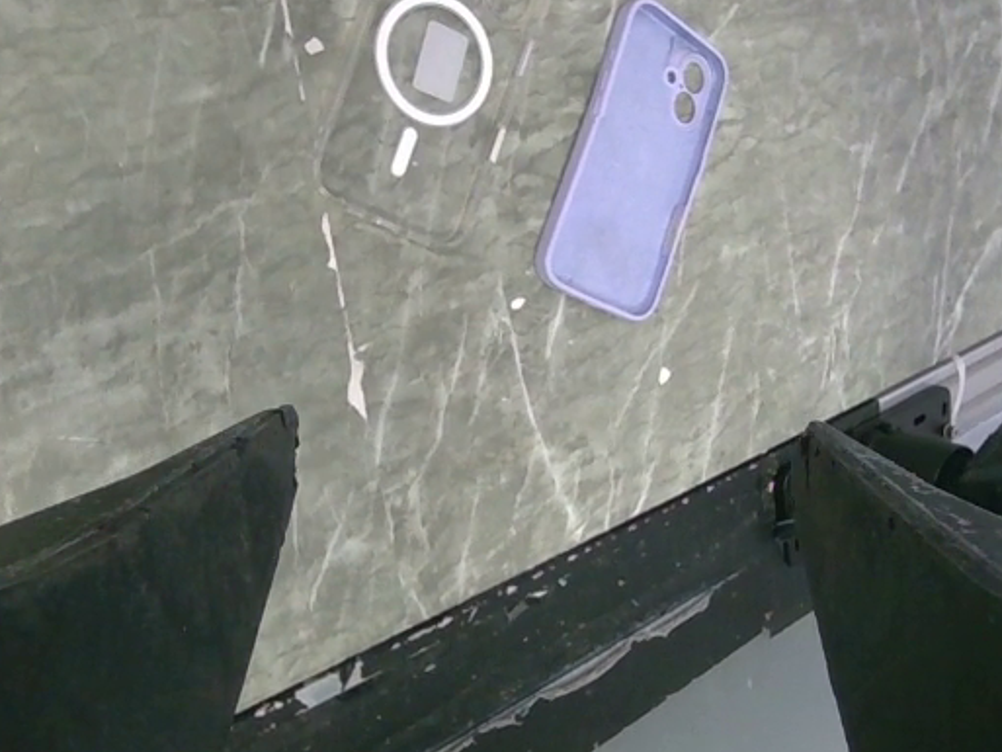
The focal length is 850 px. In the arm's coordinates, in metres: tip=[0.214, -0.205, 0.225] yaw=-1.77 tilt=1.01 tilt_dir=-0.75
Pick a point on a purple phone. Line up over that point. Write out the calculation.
Purple phone: pixel (618, 215)
Where the gripper would land: (198, 340)
Offset right in the picture ≈ 0.199 m
Offset up in the picture ≈ 0.054 m
Picture right, in the arm's axes = (cos(yaw), sin(yaw)) = (cos(-1.77), sin(-1.77)) = (-0.198, -0.980)
Picture up, in the arm's axes = (-sin(yaw), cos(yaw)) = (0.980, -0.198)
Move = offset right · picture right + offset up · picture up = 0.199 · (-0.198, -0.980) + 0.054 · (0.980, -0.198) = (0.014, -0.206) m
Target = tip + move = (0.214, -0.205) + (0.014, -0.206) = (0.228, -0.411) m
Distance to move = √(0.014² + (-0.206)²) = 0.206 m
Already lined up (within 0.02 m)? 0.206 ≥ 0.02, so no
